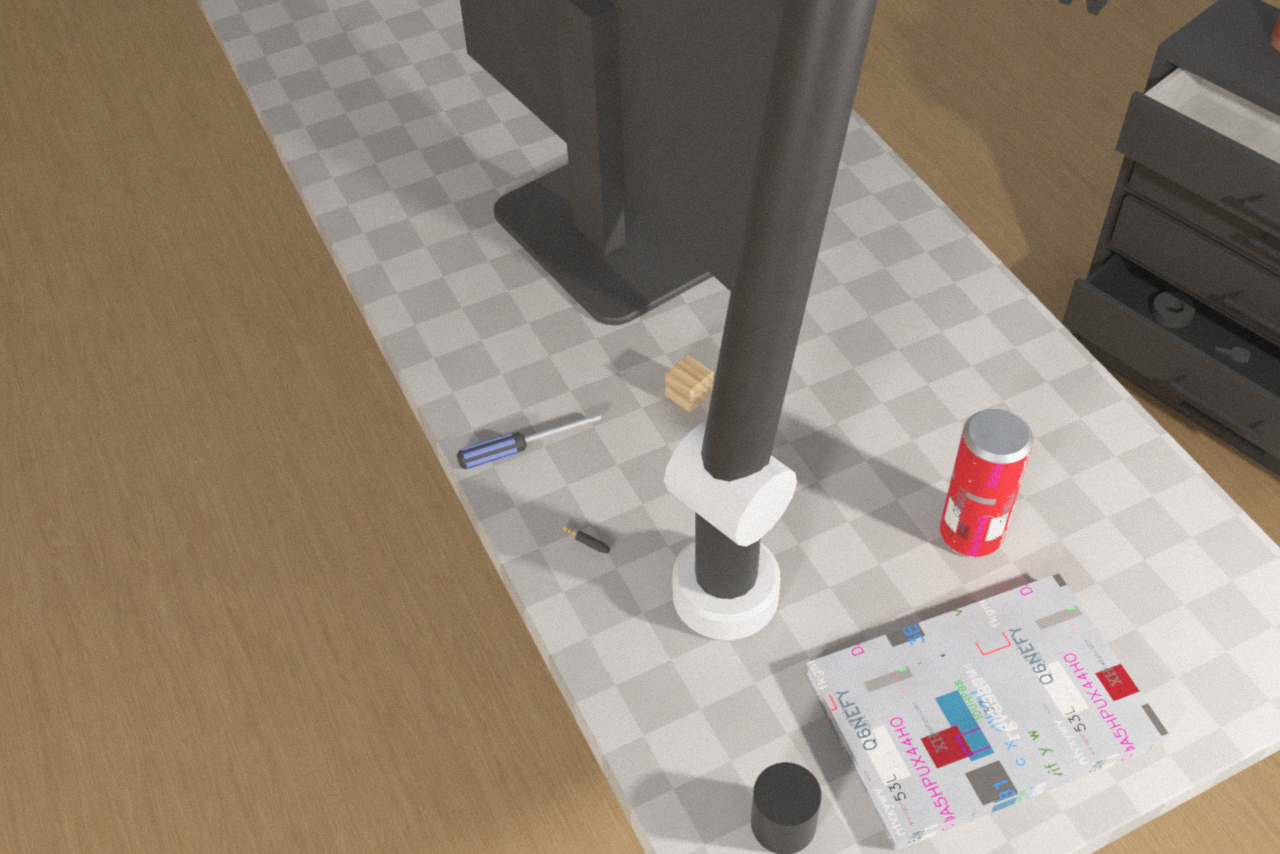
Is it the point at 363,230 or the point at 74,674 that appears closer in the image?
the point at 363,230

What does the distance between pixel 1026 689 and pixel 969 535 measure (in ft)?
0.44

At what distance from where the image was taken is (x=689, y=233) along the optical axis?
126.7 cm

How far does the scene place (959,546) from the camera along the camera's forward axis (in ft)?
3.75

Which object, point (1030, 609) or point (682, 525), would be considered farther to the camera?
point (682, 525)

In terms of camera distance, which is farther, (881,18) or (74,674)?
(881,18)

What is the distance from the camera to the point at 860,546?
116.4 cm

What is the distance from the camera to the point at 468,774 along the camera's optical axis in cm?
195.5

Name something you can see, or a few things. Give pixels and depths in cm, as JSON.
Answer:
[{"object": "plug", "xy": [589, 540], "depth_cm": 116.4}, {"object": "screwdriver", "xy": [509, 445], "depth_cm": 122.0}]

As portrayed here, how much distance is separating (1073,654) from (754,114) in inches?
18.95

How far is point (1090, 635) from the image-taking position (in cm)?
108.4

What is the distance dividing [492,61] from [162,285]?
4.463 ft

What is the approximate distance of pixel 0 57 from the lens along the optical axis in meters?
3.05

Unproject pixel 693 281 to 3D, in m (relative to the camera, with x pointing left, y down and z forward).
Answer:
(-0.052, -0.140, 1.353)

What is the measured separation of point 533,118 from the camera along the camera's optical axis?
1.53m

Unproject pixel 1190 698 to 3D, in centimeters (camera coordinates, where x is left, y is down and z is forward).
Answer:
(-41.9, 20.7, 106.8)

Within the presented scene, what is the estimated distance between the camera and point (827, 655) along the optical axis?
1079 mm

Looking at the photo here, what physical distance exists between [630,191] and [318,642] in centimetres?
105.5
